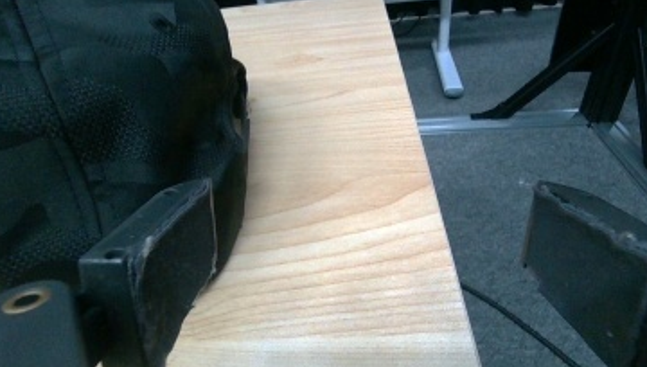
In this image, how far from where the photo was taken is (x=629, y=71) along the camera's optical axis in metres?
1.103

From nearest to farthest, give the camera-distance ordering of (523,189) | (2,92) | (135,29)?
(2,92) → (135,29) → (523,189)

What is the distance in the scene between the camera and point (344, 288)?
0.488ft

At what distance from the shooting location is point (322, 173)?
0.674 feet

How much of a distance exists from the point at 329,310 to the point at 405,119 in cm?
13.5

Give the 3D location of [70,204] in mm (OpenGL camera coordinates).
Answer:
(-79, -7, -124)

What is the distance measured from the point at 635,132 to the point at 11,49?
4.952ft

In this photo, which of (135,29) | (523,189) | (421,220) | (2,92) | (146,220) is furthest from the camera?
(523,189)

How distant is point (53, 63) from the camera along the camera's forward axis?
0.115m

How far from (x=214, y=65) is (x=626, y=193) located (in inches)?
47.56

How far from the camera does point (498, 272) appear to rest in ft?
2.913

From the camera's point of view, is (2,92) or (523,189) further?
(523,189)

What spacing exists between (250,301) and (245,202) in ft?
0.192

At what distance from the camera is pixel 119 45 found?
0.426 ft

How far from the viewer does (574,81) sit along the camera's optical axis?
56.57 inches

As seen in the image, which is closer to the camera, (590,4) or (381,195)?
(381,195)

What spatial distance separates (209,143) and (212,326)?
0.071 meters

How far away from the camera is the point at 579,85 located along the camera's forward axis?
55.52 inches

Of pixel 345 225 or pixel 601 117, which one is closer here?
pixel 345 225

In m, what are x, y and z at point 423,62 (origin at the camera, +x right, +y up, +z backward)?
(0.449, 0.545, -1.745)

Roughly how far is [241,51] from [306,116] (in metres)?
0.147

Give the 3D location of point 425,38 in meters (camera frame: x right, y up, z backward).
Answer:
(0.510, 0.726, -1.947)

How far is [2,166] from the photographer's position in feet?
0.368
